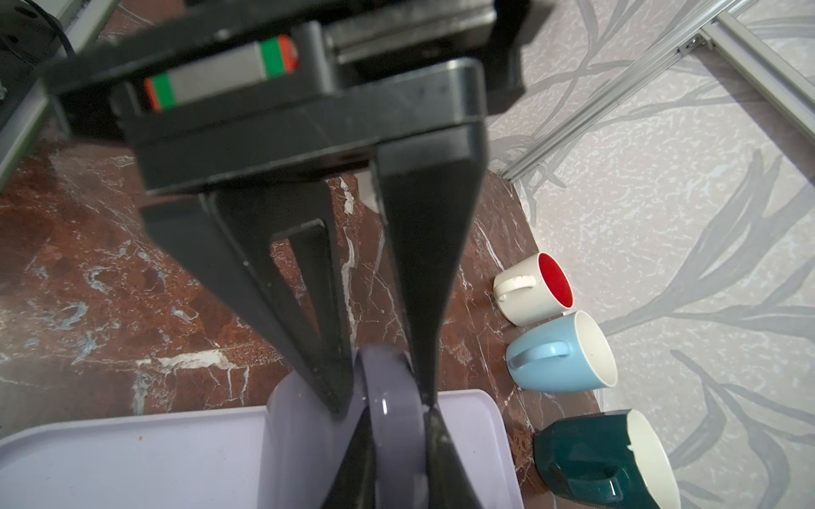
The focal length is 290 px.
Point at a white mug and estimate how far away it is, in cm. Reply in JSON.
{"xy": [530, 289], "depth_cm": 39.0}
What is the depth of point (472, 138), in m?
0.050
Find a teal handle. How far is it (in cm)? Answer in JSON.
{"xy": [601, 490], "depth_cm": 25.0}
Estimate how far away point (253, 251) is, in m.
0.067
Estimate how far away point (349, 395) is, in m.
0.100
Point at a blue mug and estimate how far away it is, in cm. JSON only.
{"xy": [561, 357], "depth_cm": 32.1}
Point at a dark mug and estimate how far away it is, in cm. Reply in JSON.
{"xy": [601, 458], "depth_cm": 28.1}
